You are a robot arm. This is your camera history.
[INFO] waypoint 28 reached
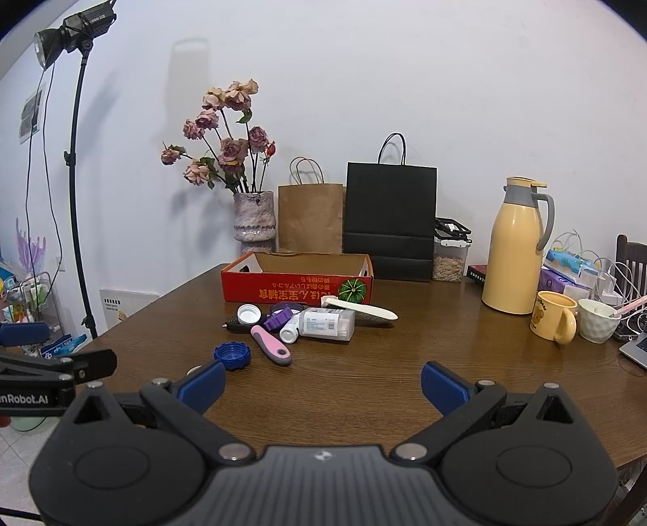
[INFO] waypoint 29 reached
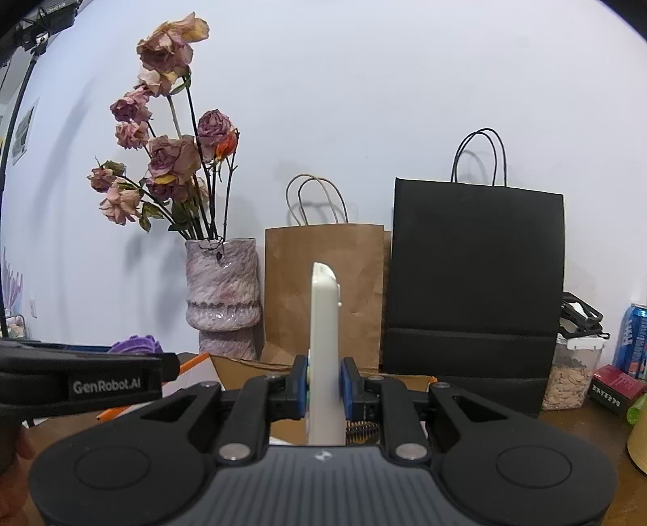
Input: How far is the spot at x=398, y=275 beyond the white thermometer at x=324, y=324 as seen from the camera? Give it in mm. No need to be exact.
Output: 266 mm
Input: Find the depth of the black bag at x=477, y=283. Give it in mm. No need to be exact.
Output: 354 mm
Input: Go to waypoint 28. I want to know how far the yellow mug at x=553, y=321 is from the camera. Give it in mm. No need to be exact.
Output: 455 mm
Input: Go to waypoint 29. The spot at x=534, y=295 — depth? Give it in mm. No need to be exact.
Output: 329 mm
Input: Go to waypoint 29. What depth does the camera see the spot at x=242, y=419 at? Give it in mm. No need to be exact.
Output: 68 mm
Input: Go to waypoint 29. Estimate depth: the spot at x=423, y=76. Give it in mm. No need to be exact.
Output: 414 mm
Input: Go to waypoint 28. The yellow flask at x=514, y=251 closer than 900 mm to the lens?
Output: yep
